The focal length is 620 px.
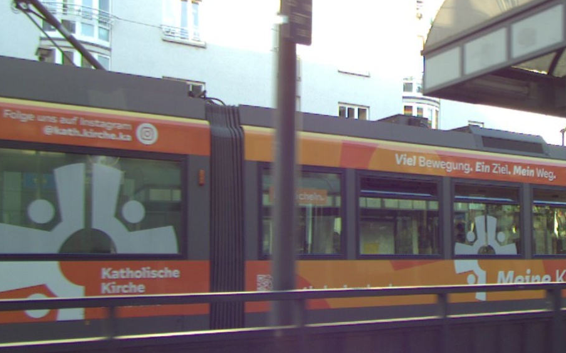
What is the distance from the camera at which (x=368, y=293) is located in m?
8.86

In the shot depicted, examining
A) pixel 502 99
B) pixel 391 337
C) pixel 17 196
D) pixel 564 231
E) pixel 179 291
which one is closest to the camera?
pixel 564 231

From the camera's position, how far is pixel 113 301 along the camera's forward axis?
7.31m

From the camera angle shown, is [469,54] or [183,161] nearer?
[469,54]

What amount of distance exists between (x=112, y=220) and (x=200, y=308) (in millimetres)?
1505

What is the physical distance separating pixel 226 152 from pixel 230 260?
4.49 feet

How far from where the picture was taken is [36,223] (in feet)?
23.1

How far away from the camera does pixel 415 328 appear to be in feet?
31.7

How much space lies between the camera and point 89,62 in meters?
7.82

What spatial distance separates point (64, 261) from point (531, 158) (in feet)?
25.4

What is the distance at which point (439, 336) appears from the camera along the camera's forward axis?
8.90 meters

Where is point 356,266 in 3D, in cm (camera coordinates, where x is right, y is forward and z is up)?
(107, 880, -126)

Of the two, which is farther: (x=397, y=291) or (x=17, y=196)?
(x=397, y=291)

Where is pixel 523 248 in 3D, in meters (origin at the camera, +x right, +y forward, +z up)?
(4.16, 10.30, -1.19)

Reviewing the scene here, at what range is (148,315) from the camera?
746 cm

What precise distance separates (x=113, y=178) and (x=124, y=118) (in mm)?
692

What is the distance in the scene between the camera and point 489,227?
32.8 feet

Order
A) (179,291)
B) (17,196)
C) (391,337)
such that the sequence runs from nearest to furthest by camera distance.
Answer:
(17,196)
(179,291)
(391,337)

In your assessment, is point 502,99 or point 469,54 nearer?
point 469,54

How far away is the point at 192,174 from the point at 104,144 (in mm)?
1083

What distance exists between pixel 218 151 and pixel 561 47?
5.39 m

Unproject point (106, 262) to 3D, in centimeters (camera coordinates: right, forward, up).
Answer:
(-204, 731, -98)

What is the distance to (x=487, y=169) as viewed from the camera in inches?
399
